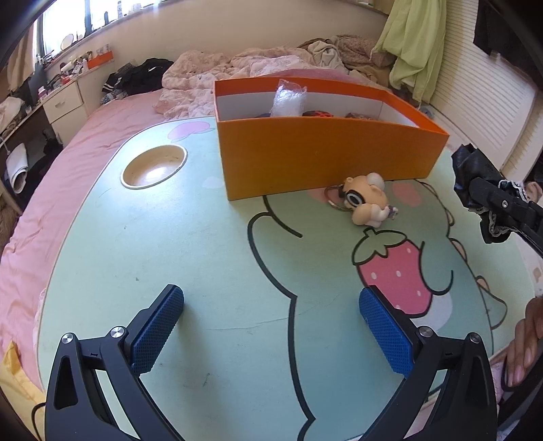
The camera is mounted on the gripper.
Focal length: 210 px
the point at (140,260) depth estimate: 127mm
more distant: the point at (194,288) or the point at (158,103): the point at (158,103)
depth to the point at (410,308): 110mm
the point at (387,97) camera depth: 219mm
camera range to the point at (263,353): 98mm
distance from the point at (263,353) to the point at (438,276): 144mm
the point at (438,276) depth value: 123mm
